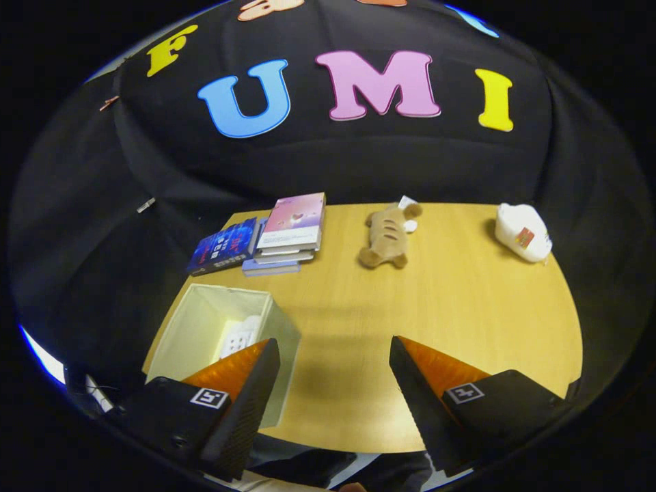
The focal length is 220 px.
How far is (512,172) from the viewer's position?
0.48 meters

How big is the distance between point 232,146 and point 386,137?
484 mm

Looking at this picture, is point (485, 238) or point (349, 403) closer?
point (349, 403)

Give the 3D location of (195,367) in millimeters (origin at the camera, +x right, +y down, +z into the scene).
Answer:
(-215, 219, 259)

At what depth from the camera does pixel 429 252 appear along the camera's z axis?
1.353 feet

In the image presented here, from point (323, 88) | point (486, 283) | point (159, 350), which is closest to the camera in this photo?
point (159, 350)

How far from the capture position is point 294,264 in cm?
44.2

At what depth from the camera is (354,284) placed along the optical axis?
1.294ft

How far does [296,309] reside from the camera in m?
0.38

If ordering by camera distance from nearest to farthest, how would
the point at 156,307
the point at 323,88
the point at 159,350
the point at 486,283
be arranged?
the point at 159,350 → the point at 486,283 → the point at 323,88 → the point at 156,307

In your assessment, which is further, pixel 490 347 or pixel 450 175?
pixel 450 175

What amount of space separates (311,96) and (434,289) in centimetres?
60.1

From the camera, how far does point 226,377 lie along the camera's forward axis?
79 mm

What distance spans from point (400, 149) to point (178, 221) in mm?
883

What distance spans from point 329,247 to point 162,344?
391 millimetres

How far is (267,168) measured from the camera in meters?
0.67

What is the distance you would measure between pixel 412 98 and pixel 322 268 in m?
0.53

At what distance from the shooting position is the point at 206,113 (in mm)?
529

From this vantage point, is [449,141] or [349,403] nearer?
[349,403]

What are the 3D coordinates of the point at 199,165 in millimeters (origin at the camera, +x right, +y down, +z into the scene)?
(-491, -355, 703)

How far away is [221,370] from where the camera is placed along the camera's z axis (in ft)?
0.28

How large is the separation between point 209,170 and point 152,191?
0.31 meters

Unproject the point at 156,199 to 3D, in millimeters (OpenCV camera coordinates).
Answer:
(-725, -233, 728)
